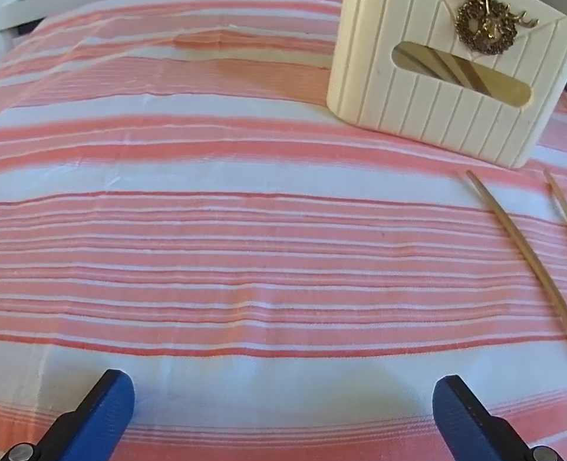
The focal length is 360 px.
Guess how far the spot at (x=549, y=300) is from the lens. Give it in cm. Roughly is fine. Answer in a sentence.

Measured from the camera, the spot at (x=549, y=300) is 15 cm away.

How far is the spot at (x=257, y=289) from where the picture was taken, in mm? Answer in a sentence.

In this image, the depth of the spot at (x=257, y=289) is roughly 135 mm.

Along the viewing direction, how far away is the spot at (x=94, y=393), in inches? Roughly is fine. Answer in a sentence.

Measured from the camera, the spot at (x=94, y=393) is 3 in away.

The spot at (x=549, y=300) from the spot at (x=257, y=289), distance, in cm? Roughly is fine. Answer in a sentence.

The direct distance between the spot at (x=549, y=300) and the spot at (x=257, y=289) works out to 15 cm.

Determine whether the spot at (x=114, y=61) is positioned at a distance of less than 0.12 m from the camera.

no

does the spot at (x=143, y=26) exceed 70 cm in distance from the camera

no

